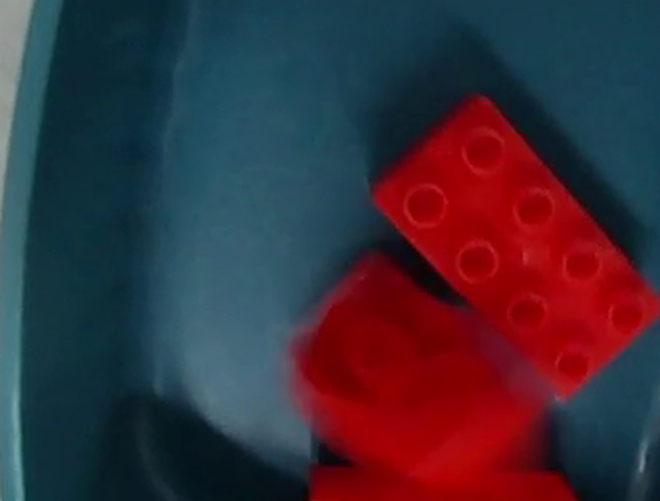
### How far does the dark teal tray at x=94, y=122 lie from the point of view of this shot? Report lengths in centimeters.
15.3 cm

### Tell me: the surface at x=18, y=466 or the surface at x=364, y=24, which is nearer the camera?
The surface at x=18, y=466

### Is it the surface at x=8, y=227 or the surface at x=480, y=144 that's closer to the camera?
The surface at x=8, y=227

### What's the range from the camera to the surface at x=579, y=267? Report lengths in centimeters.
17.4 cm

